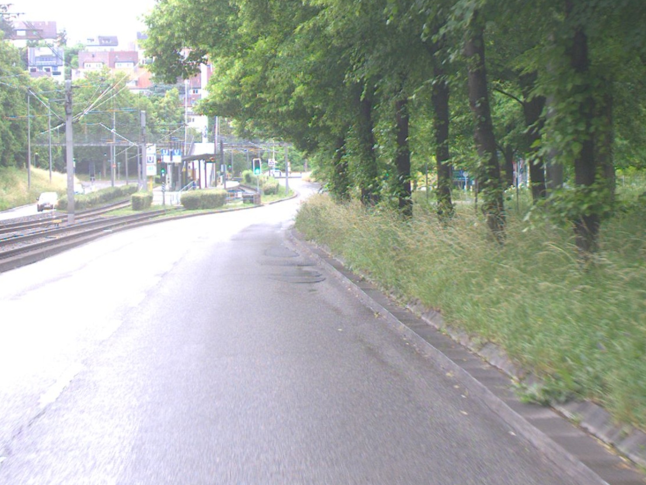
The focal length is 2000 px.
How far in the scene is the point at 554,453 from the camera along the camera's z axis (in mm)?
11669

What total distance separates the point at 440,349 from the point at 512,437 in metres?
6.83

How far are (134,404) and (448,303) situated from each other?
8.15 meters

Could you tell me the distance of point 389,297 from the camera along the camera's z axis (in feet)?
86.9

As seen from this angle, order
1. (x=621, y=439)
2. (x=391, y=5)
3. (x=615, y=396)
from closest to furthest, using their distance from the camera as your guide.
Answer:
(x=621, y=439)
(x=615, y=396)
(x=391, y=5)

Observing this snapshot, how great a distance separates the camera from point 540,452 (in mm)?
11687

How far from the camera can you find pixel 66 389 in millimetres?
15051

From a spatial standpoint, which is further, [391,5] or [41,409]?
[391,5]

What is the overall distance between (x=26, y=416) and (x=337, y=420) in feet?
6.79

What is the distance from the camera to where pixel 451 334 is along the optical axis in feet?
64.5

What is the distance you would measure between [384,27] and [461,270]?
37.3 ft

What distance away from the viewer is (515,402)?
13610 mm

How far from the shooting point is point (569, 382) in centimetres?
1298

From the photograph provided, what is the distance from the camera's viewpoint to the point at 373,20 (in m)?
31.9

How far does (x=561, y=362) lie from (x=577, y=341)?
0.63 feet

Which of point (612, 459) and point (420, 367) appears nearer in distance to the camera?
point (612, 459)

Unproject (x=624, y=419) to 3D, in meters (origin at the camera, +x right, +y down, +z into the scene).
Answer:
(1.71, 1.00, 11.45)

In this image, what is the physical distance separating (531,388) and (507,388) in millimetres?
1347

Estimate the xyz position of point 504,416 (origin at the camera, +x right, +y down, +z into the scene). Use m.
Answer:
(1.24, 1.18, 13.76)

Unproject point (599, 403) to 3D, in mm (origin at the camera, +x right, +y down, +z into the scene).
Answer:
(1720, 995, 12537)

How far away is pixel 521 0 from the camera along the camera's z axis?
61.9 feet

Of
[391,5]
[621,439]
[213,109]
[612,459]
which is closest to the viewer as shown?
[612,459]
